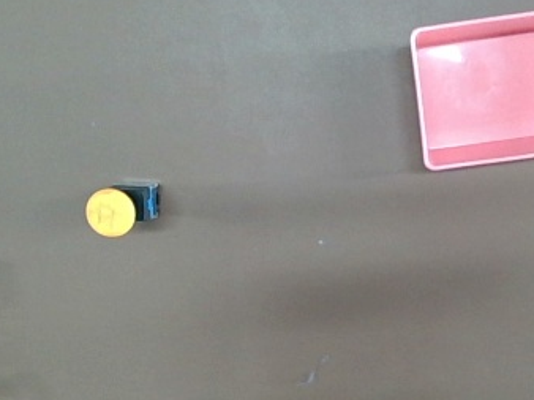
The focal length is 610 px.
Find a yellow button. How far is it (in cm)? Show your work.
Position in the image: (111, 214)
Edge pixels: (86, 212), (136, 212)
Span in the image = 136 - 86 = 50 px
Physical span ~ 4.0 cm
Depth = focal length * physical span / span in the image = 610 * 4.0 / 50 = 48.8 cm
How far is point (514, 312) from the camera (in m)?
0.58
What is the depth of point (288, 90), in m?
0.54
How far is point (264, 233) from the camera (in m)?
0.56
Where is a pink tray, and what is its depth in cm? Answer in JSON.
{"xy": [512, 84], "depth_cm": 53.4}
